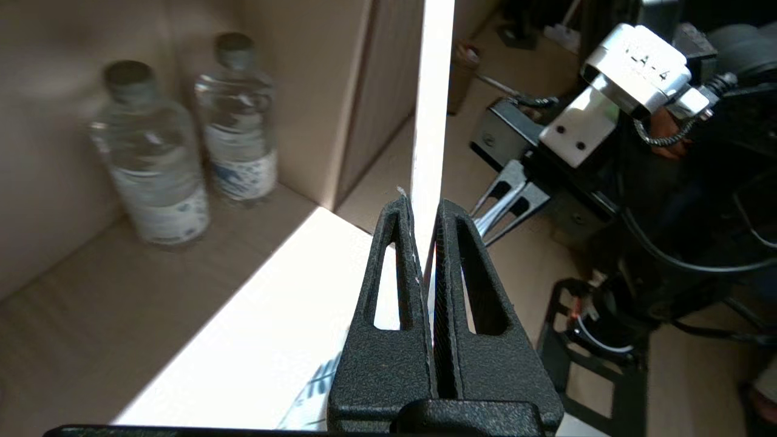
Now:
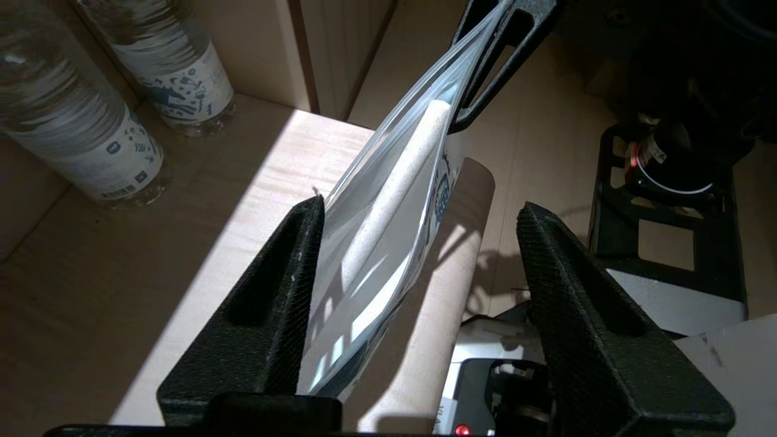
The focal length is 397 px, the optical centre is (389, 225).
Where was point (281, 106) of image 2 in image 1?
[309, 201]
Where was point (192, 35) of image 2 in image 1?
[268, 140]
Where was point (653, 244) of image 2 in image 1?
[580, 387]
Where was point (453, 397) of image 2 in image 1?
out of view
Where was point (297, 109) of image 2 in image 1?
[320, 206]
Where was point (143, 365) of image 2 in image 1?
[142, 389]
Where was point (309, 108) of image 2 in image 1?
[330, 207]
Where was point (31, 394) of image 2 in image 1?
[37, 392]
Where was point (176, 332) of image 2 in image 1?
[177, 367]
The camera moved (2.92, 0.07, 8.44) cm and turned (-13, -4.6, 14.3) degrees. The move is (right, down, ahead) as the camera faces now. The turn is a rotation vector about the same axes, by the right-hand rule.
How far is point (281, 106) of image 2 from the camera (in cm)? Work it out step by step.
In image 1: (309, 201)
Lens distortion: small
Corrected for the turn = (309, 201) rotated by (13, 4.6, -14.3) degrees = (324, 127)
Shift in x = 324 - 281 = 43 px
Pixels from centre = 324 - 389 = -65 px
Depth = (focal length * move right - pixels from centre * move ahead) / shift = (397 * 2.92 - (-65) * 8.44) / 43 = (1159.24 - (-548.6)) / 43 = 1707.84 / 43 = 39.7 cm
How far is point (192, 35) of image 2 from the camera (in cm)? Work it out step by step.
In image 1: (268, 140)
Lens distortion: small
Corrected for the turn = (268, 140) rotated by (13, 4.6, -14.3) degrees = (266, 75)
Shift in x = 266 - 192 = 74 px
Pixels from centre = 266 - 389 = -123 px
Depth = (focal length * move right - pixels from centre * move ahead) / shift = (397 * 2.92 - (-123) * 8.44) / 74 = (1159.24 - (-1038.12)) / 74 = 2197.36 / 74 = 29.7 cm
